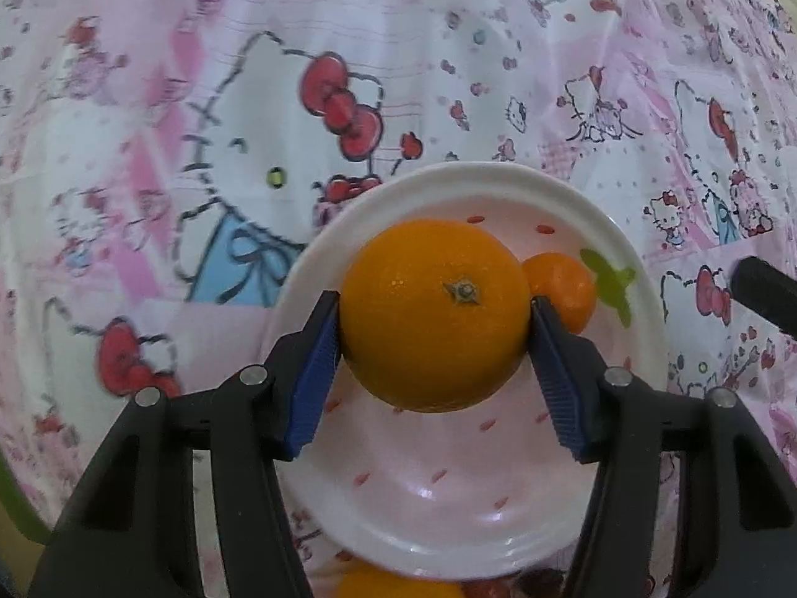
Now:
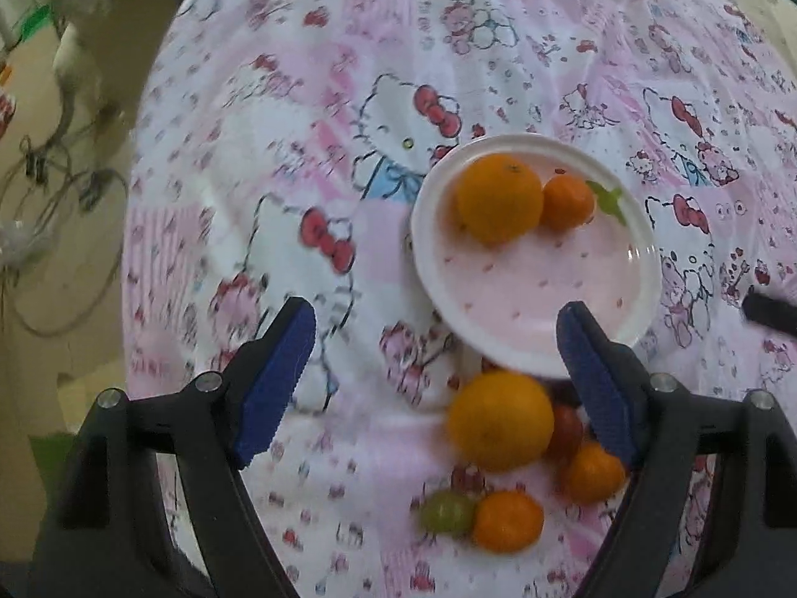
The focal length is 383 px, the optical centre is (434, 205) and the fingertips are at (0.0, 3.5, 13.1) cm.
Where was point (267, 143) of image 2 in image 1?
[53, 196]
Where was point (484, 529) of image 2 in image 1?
out of view
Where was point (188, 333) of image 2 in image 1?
[30, 460]
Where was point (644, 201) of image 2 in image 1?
[661, 278]
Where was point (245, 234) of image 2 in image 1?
[42, 352]
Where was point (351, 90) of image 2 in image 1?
[197, 70]
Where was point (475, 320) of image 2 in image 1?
[371, 503]
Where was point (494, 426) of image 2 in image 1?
out of view
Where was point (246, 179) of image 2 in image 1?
[32, 260]
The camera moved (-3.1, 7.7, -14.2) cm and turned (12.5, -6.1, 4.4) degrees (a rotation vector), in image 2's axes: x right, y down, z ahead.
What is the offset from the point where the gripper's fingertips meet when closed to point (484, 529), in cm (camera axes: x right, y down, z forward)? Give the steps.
In image 1: out of view, so can't triangulate
Depth by eye ~ 15.5 cm
Right of the camera ~ 2.8 cm
Down from the camera ~ 18.2 cm
From the fingertips = (right, down, depth) - fingertips = (2.8, 18.2, 15.5) - (0.0, 3.5, 13.1) = (2.8, 14.7, 2.4) cm
Would the fingertips close on that exact spot? no
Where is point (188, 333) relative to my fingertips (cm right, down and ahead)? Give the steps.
In image 1: (30, 460)
Lens distortion: too large to triangulate
Depth by eye ~ 19.9 cm
Right of the camera ~ -15.8 cm
Down from the camera ~ 8.3 cm
From the fingertips = (right, down, depth) - fingertips = (-15.8, 8.3, 19.9) - (0.0, 3.5, 13.1) = (-15.8, 4.8, 6.8) cm
Would the fingertips close on that exact spot? no
